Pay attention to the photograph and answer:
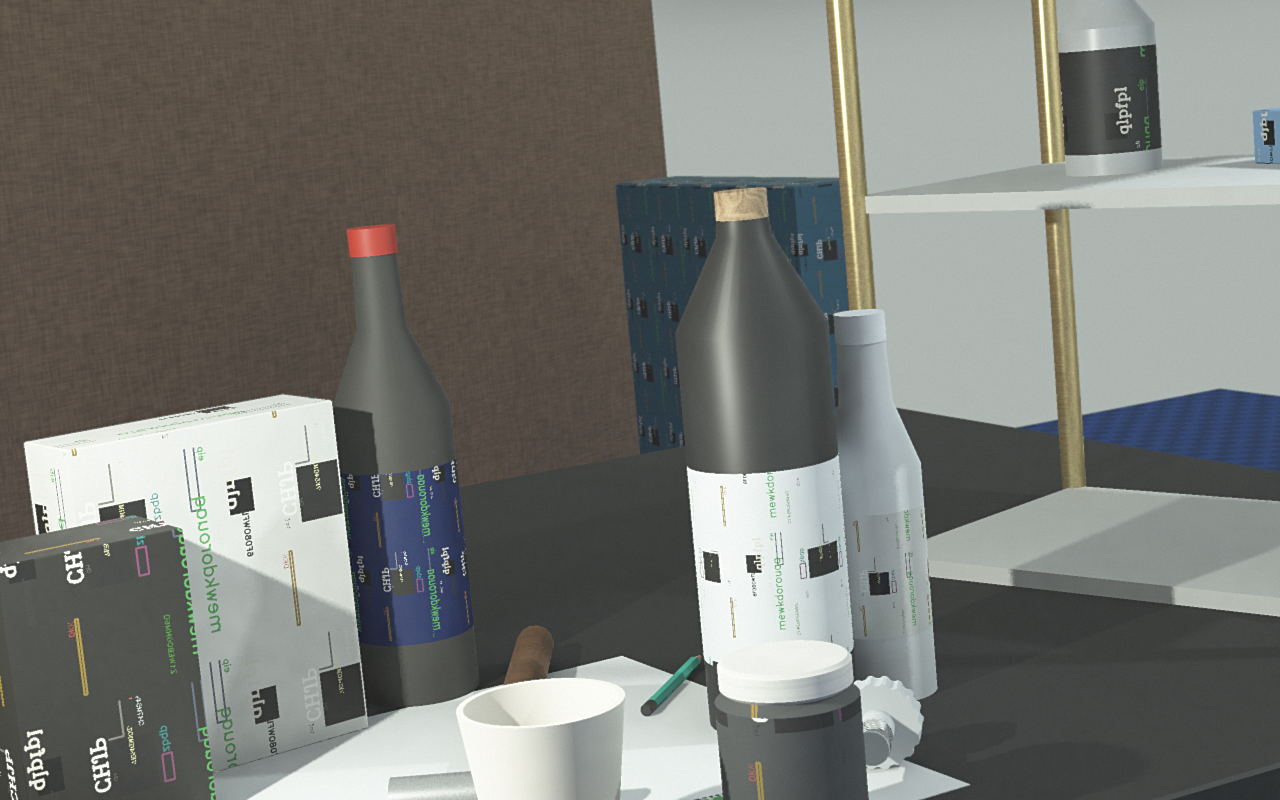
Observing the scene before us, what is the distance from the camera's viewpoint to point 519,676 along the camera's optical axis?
1.384m

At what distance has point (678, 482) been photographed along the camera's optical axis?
209.8 cm

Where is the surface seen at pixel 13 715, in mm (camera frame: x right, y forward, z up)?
(-327, 1183, -165)

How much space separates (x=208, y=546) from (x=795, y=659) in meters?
0.393

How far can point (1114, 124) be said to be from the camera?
161.3cm

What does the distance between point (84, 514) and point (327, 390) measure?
3953mm

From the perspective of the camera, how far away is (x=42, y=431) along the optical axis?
176.23 inches

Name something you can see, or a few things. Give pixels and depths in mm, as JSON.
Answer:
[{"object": "jar", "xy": [790, 723], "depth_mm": 1078}, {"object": "bottle", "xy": [881, 514], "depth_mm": 1328}]

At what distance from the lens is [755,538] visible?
4.196 ft

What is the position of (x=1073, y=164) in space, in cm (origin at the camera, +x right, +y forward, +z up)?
(31.3, 163.8, 17.0)

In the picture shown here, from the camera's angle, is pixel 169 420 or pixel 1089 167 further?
pixel 1089 167

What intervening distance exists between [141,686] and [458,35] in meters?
4.524

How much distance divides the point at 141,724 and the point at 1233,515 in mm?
865

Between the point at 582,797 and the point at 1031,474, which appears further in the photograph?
the point at 1031,474

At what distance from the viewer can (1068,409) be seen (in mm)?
1842

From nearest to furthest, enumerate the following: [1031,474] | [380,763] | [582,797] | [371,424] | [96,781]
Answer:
[582,797], [96,781], [380,763], [371,424], [1031,474]

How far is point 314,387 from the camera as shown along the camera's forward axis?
16.938ft

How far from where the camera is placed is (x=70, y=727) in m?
1.196
